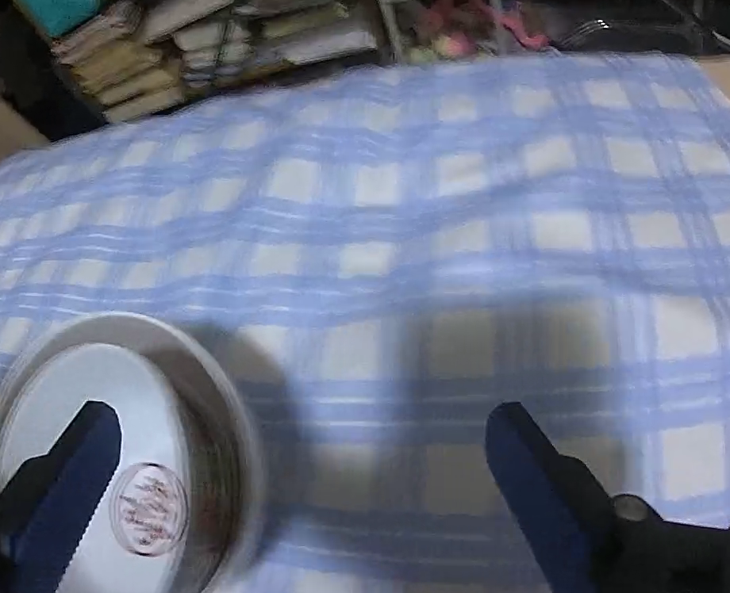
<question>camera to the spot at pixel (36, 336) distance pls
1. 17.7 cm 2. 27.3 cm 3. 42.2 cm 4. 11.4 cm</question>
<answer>2</answer>
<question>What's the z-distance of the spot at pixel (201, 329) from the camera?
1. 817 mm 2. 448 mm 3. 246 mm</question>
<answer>3</answer>
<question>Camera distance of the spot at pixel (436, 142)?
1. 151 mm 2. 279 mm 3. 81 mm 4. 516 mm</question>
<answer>2</answer>
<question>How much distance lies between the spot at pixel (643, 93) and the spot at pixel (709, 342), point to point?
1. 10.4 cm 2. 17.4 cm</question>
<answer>2</answer>
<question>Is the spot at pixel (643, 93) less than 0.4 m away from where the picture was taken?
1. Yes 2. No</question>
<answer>1</answer>
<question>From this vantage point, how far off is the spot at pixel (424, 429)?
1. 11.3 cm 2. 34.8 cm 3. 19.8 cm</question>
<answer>3</answer>
